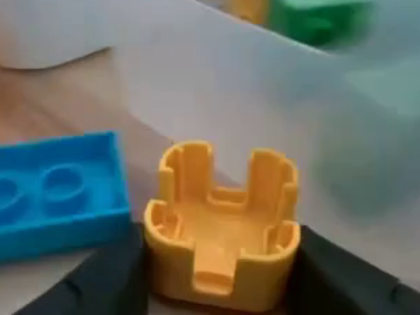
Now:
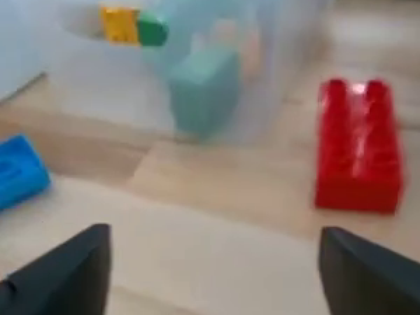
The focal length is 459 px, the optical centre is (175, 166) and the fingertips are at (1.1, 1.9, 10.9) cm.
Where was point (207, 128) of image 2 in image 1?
[377, 210]
